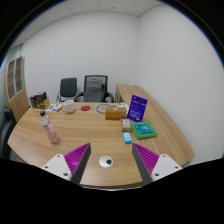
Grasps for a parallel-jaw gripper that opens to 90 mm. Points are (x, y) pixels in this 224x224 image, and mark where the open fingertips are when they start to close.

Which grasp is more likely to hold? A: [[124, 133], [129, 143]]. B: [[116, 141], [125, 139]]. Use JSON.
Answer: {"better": "A", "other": "finger_hits_object"}

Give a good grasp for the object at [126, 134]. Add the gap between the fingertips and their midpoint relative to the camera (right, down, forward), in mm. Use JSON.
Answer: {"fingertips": [[120, 139], [132, 136]], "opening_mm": 81, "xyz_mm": [88, 160, 511]}

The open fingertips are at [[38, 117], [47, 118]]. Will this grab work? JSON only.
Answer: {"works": true}

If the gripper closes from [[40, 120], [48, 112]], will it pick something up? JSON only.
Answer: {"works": true}

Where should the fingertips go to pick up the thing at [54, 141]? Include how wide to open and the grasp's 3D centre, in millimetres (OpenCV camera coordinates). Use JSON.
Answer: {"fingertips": [[39, 117], [48, 115]], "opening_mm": 61, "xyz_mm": [-343, 25, 336]}

